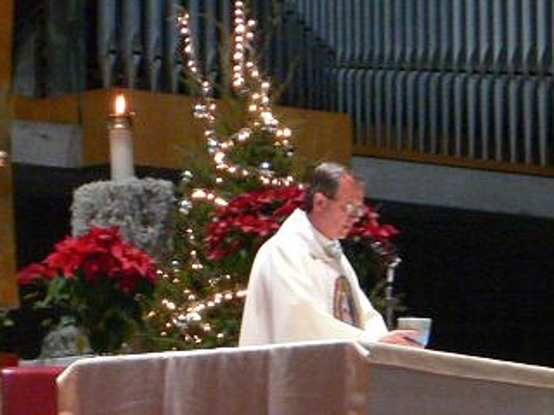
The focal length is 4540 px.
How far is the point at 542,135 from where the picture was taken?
21921 mm

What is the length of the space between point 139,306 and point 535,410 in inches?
209

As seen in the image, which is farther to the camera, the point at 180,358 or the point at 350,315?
the point at 350,315

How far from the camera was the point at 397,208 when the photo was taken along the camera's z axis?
74.1 feet

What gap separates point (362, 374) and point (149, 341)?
6.69 metres

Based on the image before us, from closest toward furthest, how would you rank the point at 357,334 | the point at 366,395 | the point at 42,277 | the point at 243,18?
the point at 366,395 < the point at 357,334 < the point at 42,277 < the point at 243,18

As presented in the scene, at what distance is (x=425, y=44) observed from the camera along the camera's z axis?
888 inches

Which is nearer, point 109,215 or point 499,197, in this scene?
point 109,215

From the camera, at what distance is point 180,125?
2096 cm

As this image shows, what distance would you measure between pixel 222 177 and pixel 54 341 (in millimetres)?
1474

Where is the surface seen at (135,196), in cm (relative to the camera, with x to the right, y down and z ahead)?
(-52, -4, 1660)

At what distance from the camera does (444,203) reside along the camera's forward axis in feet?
73.3

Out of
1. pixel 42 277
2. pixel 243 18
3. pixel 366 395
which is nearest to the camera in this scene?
pixel 366 395

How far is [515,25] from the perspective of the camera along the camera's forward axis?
72.7ft

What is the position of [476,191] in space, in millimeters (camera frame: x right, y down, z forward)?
(991, -82, 22493)

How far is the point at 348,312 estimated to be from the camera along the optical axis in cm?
1324

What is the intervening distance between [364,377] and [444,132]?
1246cm

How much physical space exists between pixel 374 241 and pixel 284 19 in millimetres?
6653

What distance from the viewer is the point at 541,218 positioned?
22.8 metres

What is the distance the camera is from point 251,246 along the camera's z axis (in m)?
16.4

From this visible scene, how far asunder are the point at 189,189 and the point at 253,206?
175 centimetres

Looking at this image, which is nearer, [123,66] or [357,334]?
[357,334]

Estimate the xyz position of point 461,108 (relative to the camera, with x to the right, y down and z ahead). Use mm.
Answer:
(906, -489, 22309)
